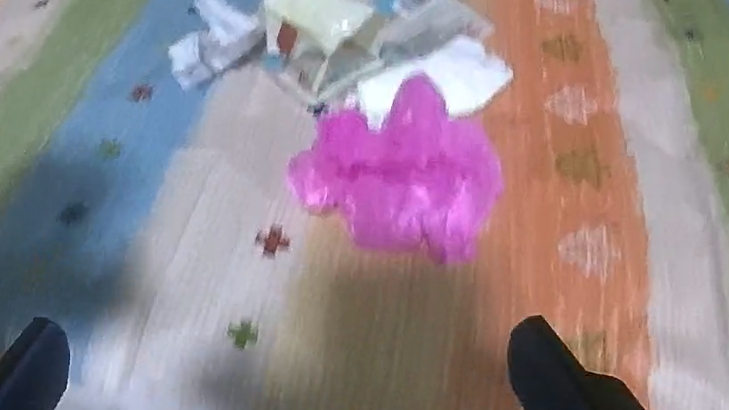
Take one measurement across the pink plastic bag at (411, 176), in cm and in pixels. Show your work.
True size ≈ 10.5 cm
Edges: (327, 113), (480, 228)
Size in pixels = √((480 - 327)² + (228 - 113)²) = 191 px
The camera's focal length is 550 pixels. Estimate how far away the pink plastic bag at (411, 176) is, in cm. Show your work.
Depth = focal length × true size / size in pixels = 550 × 10.5 / 191 = 30.2 cm
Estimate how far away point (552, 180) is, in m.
0.333
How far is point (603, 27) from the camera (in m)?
0.432
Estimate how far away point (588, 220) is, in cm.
31.0
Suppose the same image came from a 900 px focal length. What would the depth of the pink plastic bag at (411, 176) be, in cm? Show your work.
Depth = focal length × true size / size in pixels = 900 × 10.5 / 191 = 49.5 cm
